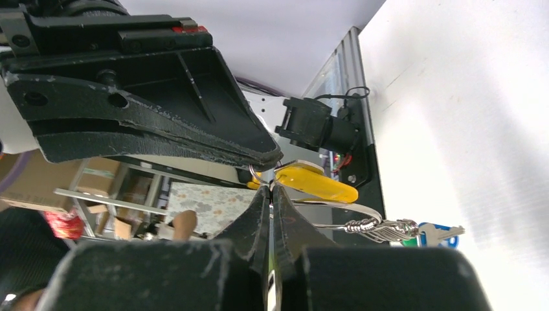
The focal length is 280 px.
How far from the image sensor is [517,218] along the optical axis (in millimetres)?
248

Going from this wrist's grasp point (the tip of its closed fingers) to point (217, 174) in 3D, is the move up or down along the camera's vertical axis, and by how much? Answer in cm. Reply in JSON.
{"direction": "down", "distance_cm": 15.2}

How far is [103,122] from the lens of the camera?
0.144 m

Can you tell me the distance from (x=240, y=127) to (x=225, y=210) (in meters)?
2.549

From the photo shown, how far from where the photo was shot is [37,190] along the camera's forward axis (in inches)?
93.38

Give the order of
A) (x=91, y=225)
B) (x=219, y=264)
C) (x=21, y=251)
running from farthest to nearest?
(x=21, y=251), (x=91, y=225), (x=219, y=264)

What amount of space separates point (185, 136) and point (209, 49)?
0.193ft

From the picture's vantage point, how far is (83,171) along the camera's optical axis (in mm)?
2515

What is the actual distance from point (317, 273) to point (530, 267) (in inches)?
11.77

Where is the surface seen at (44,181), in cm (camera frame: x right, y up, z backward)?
(-200.2, -20.7, -240.7)

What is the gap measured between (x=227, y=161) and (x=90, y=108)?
0.070m

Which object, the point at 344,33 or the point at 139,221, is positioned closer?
the point at 344,33

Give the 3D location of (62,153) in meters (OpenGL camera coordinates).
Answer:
(-0.113, 0.002, -0.148)

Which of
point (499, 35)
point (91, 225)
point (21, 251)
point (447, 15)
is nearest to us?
point (499, 35)

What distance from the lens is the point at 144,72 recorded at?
151mm

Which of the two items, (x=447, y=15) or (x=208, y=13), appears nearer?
(x=447, y=15)

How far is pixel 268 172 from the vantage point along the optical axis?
6.59 inches

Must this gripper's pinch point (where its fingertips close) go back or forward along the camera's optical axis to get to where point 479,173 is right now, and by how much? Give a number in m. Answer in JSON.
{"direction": "forward", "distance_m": 0.141}

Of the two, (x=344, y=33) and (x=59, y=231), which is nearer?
(x=344, y=33)

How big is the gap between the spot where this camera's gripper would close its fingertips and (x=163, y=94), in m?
0.079

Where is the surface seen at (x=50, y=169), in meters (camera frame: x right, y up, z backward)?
(-1.996, -0.102, -2.455)

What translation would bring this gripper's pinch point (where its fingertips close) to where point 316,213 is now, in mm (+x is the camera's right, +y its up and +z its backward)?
(88, -99, -440)

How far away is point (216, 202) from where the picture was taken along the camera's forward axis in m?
2.627

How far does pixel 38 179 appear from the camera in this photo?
2.399 metres

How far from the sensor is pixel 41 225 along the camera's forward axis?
11.498 ft

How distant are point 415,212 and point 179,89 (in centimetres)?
32.3

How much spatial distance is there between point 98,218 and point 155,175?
72.7cm
